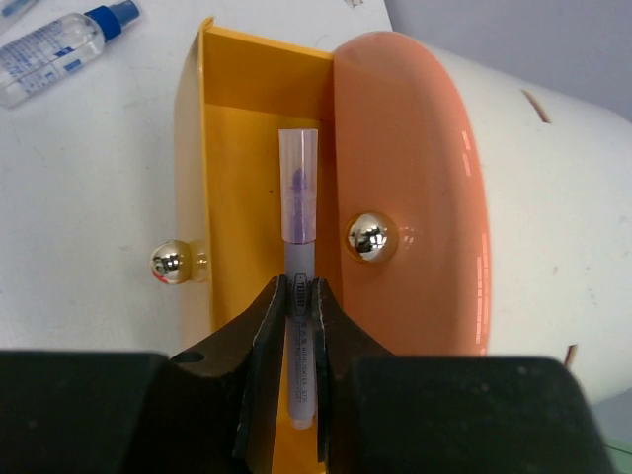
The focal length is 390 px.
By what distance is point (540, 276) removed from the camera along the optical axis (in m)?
0.145

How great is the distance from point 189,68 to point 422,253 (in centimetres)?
14.5

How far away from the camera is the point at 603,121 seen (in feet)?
0.690

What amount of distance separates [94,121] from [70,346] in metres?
0.175

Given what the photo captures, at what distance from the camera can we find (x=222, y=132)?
238 mm

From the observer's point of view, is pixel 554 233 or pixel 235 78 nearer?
pixel 554 233

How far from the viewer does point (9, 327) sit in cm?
26.8

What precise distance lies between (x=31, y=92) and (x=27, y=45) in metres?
0.031

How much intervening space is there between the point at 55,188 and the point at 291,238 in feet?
0.804

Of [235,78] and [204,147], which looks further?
[235,78]

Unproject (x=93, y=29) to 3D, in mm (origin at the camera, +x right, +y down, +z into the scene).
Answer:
(-172, -165, 295)

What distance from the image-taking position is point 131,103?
32.2 cm

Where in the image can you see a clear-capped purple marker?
(298, 197)

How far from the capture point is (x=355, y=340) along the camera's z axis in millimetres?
86

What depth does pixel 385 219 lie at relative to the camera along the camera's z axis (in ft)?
0.530

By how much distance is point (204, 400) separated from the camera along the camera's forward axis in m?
0.048

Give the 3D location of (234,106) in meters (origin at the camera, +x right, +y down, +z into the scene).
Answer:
(-0.051, -0.086, 0.243)

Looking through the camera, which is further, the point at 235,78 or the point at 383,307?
the point at 235,78

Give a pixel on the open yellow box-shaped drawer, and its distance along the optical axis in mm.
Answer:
[236,149], 242 mm
